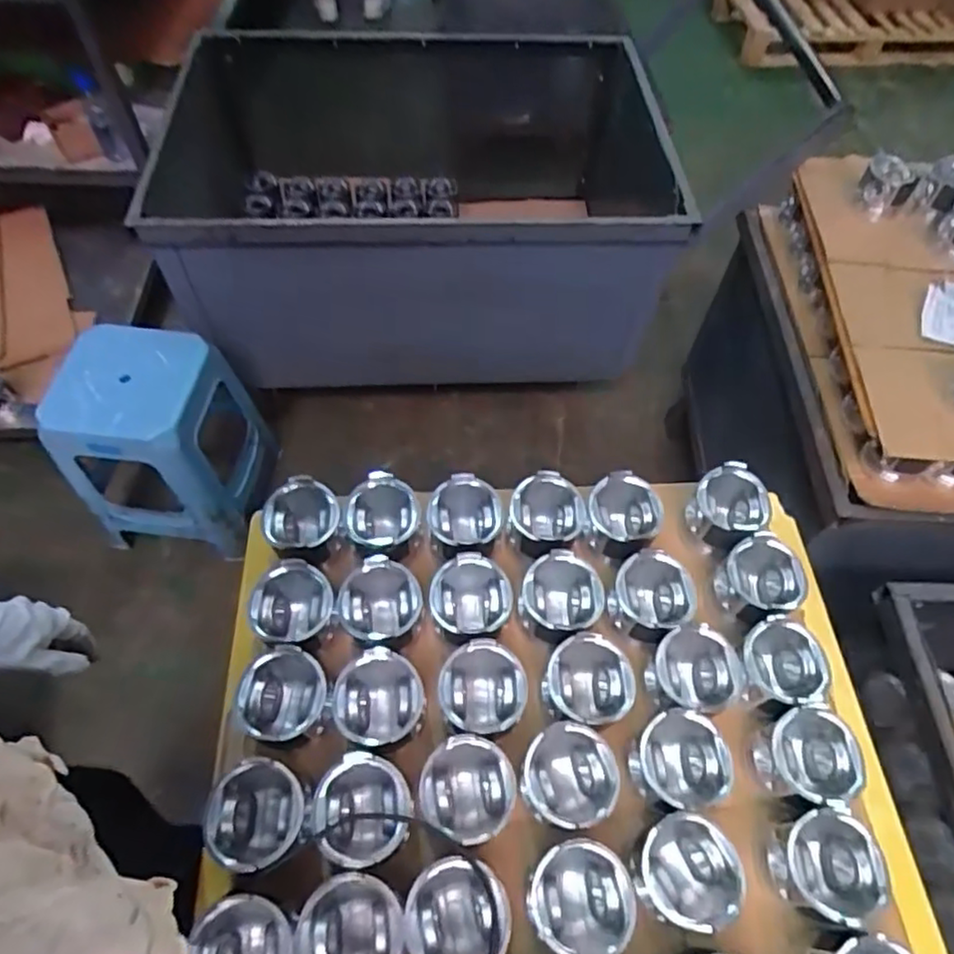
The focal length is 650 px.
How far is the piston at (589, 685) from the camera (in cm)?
63.4
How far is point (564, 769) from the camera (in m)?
0.558
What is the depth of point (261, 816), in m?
0.528
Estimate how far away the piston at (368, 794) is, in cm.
56.5
